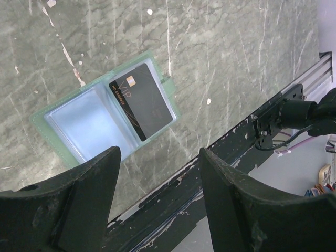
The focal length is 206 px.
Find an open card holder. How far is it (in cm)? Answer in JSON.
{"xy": [84, 123], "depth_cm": 22.9}
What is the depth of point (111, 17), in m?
0.235
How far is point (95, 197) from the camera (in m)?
0.098
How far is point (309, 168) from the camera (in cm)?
61.9
